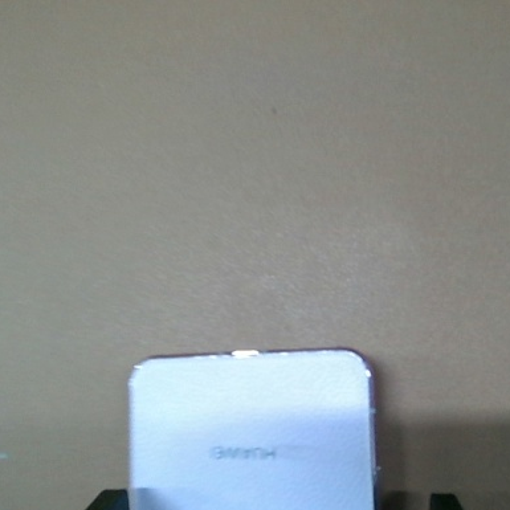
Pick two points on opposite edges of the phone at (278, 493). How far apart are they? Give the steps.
Actual size ≈ 7.2 cm
Edge pixels: (130, 498), (375, 491)
Size in the image = √((375 − 130)² + (498 − 491)²) = 245 px
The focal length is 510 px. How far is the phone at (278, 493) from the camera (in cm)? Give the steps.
Depth = focal length × actual size ÷ size in the image = 510 × 7.2 ÷ 245 = 15.0 cm
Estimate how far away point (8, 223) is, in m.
0.187
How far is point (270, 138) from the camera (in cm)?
17.4
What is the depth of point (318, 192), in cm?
16.9
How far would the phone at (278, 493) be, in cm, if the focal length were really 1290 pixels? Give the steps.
Depth = focal length × actual size ÷ size in the image = 1290 × 7.2 ÷ 245 = 37.9 cm
